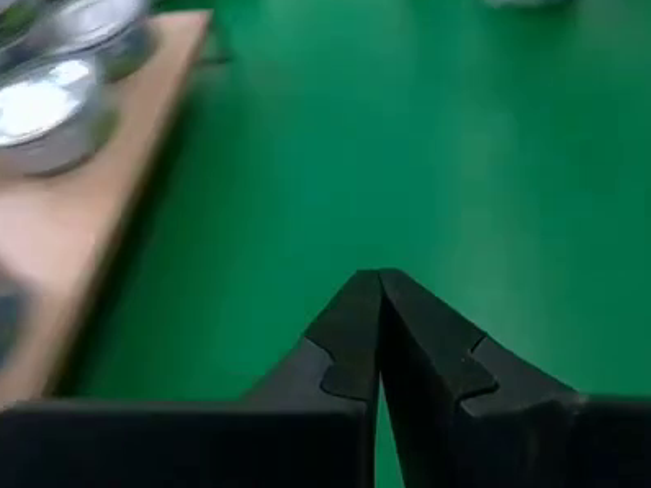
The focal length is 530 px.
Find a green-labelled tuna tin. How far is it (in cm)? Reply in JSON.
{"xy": [95, 20], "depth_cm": 38.1}
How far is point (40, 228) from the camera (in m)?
0.311
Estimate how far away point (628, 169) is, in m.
0.314
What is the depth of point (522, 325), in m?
0.270
